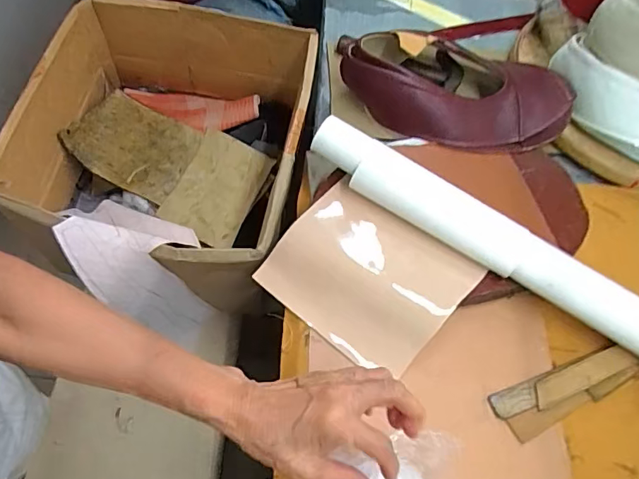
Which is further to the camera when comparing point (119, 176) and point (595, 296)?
point (119, 176)

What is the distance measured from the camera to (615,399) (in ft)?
1.616

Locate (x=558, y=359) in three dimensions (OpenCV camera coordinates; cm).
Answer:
(23.3, 11.8, 50.7)

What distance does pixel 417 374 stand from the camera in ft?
1.517

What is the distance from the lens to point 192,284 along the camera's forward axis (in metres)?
0.586

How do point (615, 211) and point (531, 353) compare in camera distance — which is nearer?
point (531, 353)

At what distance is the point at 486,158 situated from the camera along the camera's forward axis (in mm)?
592

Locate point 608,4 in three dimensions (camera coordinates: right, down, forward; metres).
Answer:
(0.324, -0.267, 0.580)

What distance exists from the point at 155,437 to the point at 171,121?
46.9cm

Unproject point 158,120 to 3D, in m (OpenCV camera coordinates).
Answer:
(-0.258, -0.190, 0.740)

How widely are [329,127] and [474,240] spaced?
7.22 inches

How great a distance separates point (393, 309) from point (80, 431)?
446 millimetres

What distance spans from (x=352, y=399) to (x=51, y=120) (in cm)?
50.7

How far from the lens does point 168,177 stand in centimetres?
70.1

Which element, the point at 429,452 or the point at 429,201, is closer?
the point at 429,452

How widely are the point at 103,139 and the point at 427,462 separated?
60.3cm

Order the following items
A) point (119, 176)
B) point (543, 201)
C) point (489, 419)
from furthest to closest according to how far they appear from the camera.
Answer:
point (119, 176), point (543, 201), point (489, 419)

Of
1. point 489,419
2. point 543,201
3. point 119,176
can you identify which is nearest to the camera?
point 489,419

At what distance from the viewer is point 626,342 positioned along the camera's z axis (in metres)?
0.502

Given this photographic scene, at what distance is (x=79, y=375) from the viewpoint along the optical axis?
31.0 cm

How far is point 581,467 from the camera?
18.19 inches

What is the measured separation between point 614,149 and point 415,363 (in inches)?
15.93

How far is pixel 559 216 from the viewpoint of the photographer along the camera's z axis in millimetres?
570
